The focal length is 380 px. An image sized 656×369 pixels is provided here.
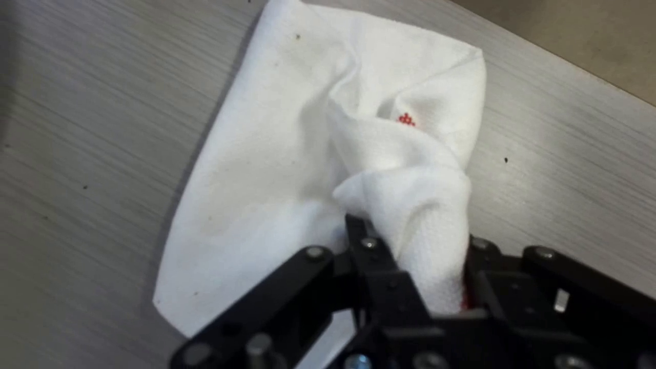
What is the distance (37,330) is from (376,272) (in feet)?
0.574

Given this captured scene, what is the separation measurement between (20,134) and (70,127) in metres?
0.024

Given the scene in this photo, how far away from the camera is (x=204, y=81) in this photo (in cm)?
18.4

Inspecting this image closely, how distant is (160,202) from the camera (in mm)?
182

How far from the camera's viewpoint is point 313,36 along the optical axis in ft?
0.562

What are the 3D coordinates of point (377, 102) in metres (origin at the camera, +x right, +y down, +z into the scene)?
(0.022, -0.037, 0.167)

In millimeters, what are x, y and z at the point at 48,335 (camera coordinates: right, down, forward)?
(-133, 71, 179)

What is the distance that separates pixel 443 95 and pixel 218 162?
0.103 meters

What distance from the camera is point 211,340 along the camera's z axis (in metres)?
0.086

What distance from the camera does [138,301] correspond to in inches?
7.10

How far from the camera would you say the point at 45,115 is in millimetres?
183

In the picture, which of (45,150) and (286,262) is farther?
(45,150)

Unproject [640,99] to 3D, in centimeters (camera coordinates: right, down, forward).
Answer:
(14.9, -4.1, 18.0)

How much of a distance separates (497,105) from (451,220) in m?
0.082

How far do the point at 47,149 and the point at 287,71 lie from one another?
0.404 feet

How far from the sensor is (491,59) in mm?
181

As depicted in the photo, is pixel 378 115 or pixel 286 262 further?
pixel 378 115

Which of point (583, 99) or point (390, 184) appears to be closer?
point (390, 184)

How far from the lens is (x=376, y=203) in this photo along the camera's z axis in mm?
136

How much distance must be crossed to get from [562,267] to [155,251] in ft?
0.554

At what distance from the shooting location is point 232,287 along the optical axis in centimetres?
16.9
